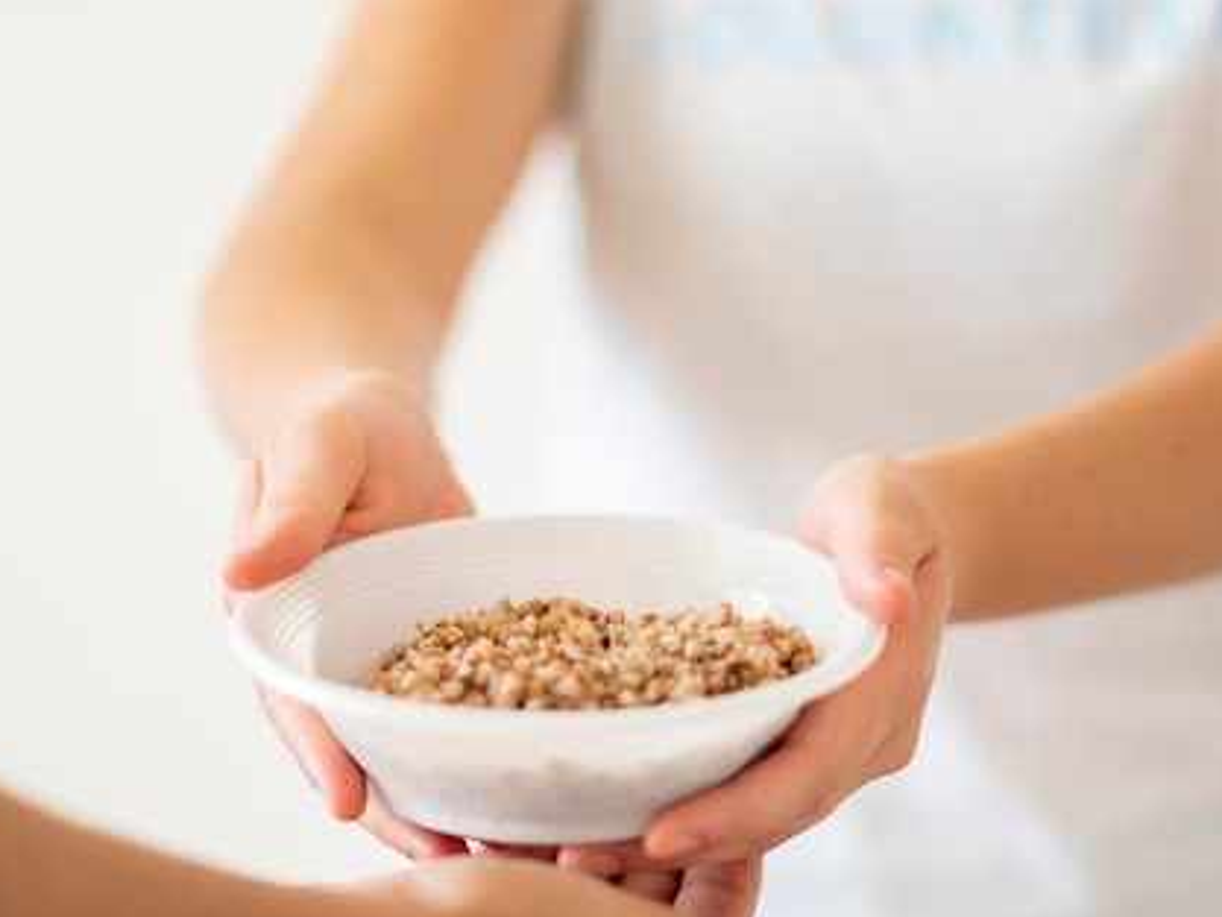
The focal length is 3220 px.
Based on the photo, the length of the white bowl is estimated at 0.158 meters.
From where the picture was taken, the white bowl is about 0.772 meters away.
